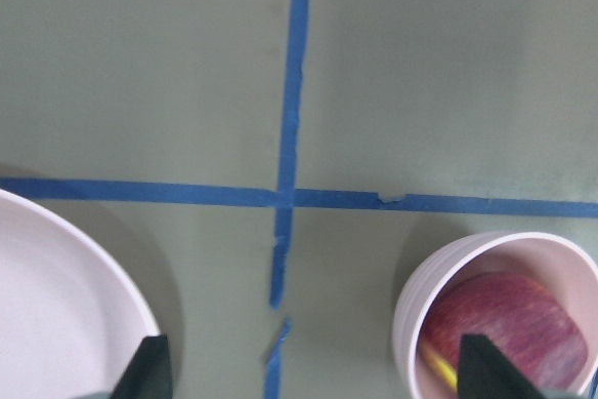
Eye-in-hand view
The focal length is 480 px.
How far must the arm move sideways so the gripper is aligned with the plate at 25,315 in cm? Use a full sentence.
For the fingers to line up with the plate at 25,315, the hand should shift 13.7 cm to the left.

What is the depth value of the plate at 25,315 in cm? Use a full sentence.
The camera is separated from the plate at 25,315 by 23.4 cm.

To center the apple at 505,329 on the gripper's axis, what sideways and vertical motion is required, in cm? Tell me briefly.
It's 10.1 cm to the right and 2.8 cm down.

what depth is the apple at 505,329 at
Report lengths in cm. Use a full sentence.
From the viewpoint of this photo, the apple at 505,329 is 24.2 cm away.

